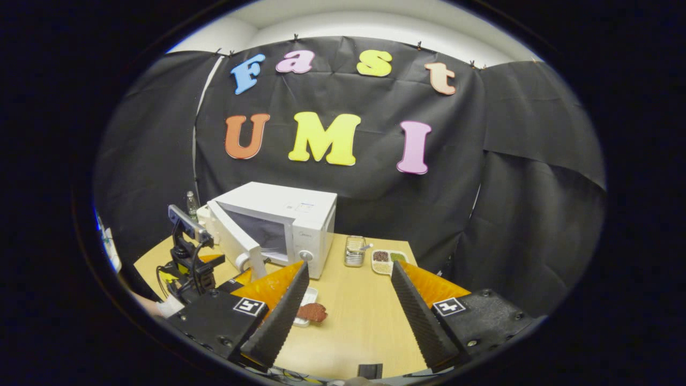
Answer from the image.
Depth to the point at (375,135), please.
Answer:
It's 820 millimeters away.
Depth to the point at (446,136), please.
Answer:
It's 745 millimeters away.
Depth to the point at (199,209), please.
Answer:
It's 533 millimeters away.
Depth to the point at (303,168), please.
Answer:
It's 910 millimeters away.
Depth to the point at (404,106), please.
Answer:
It's 741 millimeters away.
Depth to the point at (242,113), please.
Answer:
It's 752 millimeters away.
